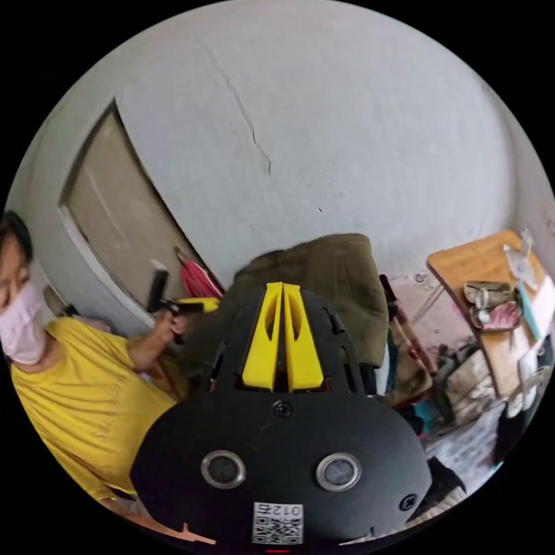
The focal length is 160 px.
the depth at pixel (273, 418)? Tell me briefly. 4.2 cm from the camera.
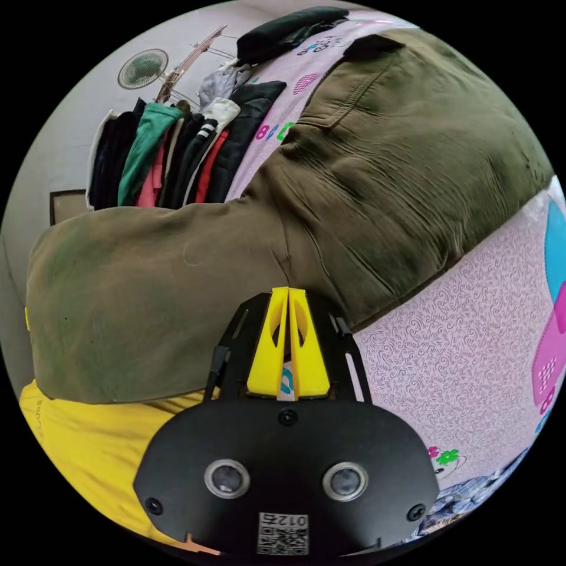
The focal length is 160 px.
the depth at pixel (306, 388)? Tell me briefly. 5.9 cm from the camera.
